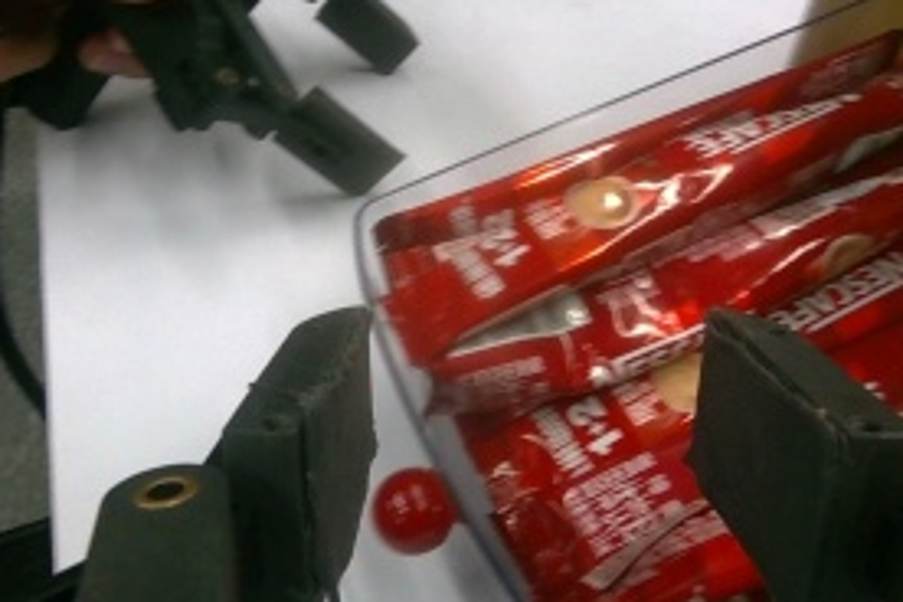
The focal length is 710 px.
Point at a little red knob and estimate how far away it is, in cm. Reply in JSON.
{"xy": [417, 512], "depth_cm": 13.8}
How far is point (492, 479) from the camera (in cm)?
15.1
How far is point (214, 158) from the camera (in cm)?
27.1
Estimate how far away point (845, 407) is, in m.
0.07
